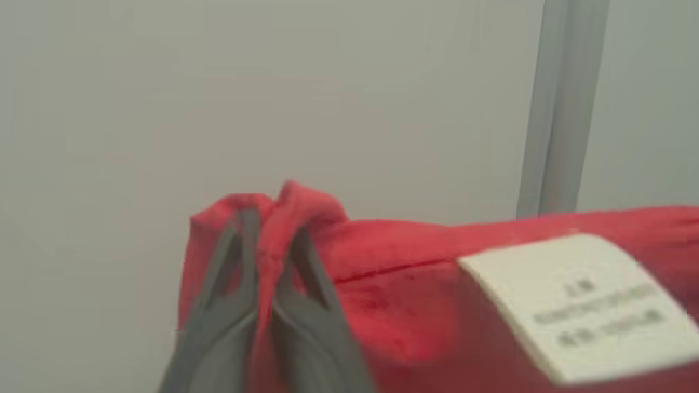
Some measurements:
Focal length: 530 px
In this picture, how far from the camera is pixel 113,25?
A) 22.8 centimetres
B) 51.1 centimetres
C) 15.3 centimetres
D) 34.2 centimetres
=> D
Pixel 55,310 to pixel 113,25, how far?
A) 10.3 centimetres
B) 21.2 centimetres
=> B
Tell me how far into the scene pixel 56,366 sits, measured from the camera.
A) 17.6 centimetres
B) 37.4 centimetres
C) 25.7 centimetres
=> B
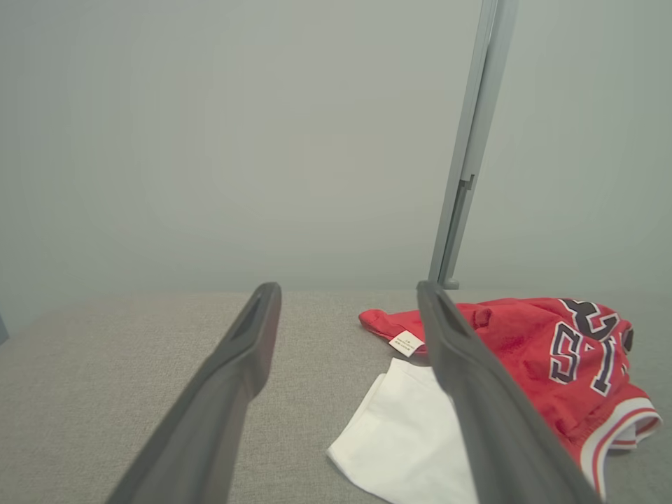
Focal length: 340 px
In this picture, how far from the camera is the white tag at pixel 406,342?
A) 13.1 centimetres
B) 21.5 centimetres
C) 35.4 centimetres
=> C
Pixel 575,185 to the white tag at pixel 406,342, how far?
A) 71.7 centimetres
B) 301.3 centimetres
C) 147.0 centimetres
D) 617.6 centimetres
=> A
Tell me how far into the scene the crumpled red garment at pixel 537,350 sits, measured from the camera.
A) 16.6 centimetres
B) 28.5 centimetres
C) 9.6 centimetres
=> B
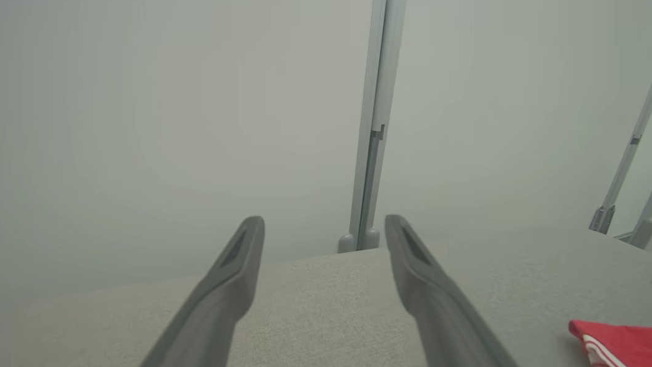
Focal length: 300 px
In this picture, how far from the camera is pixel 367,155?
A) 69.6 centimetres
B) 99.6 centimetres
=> A
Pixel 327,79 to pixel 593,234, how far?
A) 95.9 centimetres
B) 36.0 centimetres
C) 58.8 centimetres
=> C
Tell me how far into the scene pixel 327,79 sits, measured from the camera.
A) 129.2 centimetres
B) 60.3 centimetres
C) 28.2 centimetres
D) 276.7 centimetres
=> B
